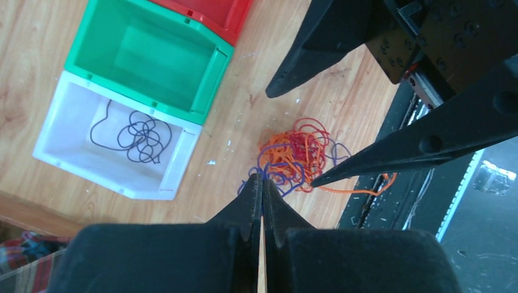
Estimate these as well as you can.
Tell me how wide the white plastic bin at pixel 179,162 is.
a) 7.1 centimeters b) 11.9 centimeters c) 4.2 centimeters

b

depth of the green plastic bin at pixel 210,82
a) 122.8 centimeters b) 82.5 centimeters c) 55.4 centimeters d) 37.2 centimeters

d

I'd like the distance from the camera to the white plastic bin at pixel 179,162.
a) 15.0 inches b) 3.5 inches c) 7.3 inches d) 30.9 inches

a

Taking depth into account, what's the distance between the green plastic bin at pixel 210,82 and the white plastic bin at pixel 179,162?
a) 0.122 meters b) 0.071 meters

a

